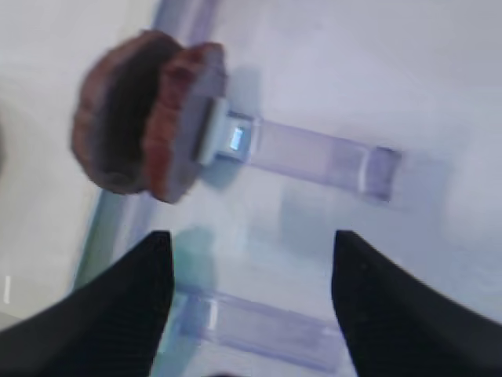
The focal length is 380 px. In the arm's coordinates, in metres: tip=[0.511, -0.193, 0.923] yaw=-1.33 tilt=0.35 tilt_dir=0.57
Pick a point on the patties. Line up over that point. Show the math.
Patties: at (150, 121)
Where the gripper would land: (274, 203)
Offset right in the image ~ -0.051 m
Offset up in the image ~ 0.048 m
Image right, in the arm's axes = (cos(yaw), sin(yaw)) = (cos(-1.33), sin(-1.33)) = (0.238, -0.971)
Image up, in the arm's axes = (-sin(yaw), cos(yaw)) = (0.971, 0.238)
Move = offset right * image right + offset up * image up = -0.051 * (0.238, -0.971) + 0.048 * (0.971, 0.238) = (0.034, 0.061) m
New position = tip + move = (0.511, -0.193) + (0.034, 0.061) = (0.545, -0.132) m
Distance to move = sqrt(0.034**2 + 0.061**2) = 0.070 m
Lined up already (within 0.02 m)? 0.070 >= 0.02, so no
